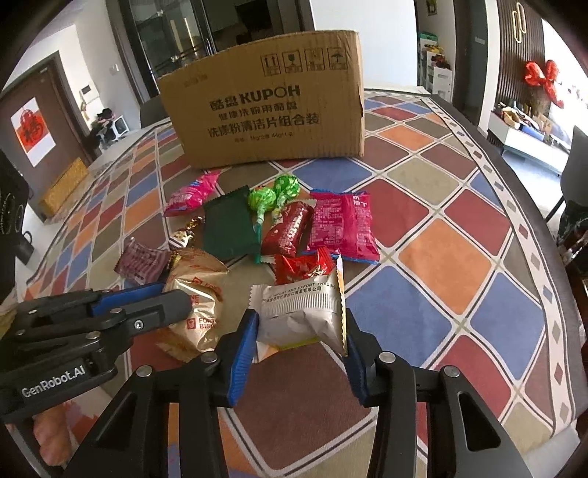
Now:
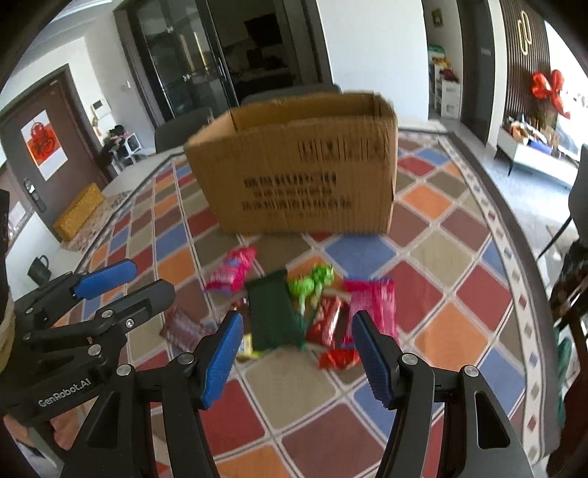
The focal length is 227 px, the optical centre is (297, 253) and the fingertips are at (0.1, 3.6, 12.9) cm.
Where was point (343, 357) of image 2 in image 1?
[304, 263]
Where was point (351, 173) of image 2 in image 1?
[315, 83]
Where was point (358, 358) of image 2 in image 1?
[322, 267]
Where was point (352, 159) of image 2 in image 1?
[315, 69]
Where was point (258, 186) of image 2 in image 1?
[224, 107]
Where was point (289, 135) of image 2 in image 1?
[252, 51]
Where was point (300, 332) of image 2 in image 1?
[256, 244]
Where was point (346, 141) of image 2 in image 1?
[306, 51]
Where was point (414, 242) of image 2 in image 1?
[392, 165]
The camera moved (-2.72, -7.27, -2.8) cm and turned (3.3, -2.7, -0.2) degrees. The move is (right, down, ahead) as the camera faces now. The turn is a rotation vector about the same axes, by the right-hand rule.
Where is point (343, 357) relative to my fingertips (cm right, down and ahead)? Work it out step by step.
Same point in image 1: (304, 263)
Lens distortion: too large to triangulate
Depth ≈ 17.4 cm
Right of the camera ≈ 3.9 cm
Down from the camera ≈ 8.7 cm
Offset = (right, down, depth) − fingertips = (3.9, 8.7, 17.4) − (0.1, 3.6, 12.9) = (3.8, 5.1, 4.5) cm
Would closing now pinch that exact spot? no
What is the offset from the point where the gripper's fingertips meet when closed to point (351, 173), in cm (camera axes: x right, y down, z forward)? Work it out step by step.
Same point in image 1: (315, 83)
Lens distortion: too large to triangulate
Depth ≈ 20.7 cm
Right of the camera ≈ 5.3 cm
Down from the camera ≈ -7.8 cm
Offset = (right, down, depth) − fingertips = (5.3, -7.8, 20.7) − (0.1, 3.6, 12.9) = (5.2, -11.4, 7.8) cm
Would closing now pinch that exact spot? no
